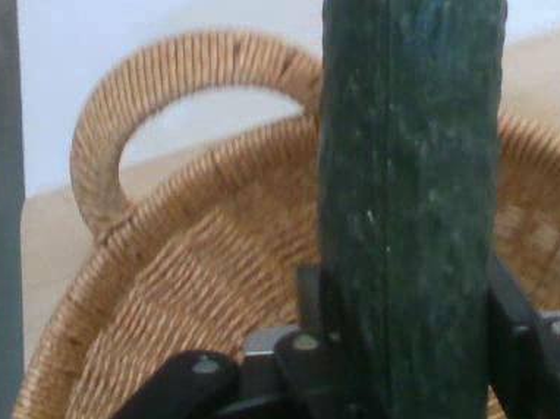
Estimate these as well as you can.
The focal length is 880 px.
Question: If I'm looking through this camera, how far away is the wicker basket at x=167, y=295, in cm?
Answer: 35.5 centimeters

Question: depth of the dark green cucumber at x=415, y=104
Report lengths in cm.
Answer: 14.9 centimeters

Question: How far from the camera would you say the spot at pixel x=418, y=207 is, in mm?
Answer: 151 millimeters

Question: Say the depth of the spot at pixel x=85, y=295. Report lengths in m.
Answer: 0.330 meters

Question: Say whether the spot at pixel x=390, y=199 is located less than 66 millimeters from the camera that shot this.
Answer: no

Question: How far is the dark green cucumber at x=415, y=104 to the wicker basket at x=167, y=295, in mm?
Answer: 223 millimeters

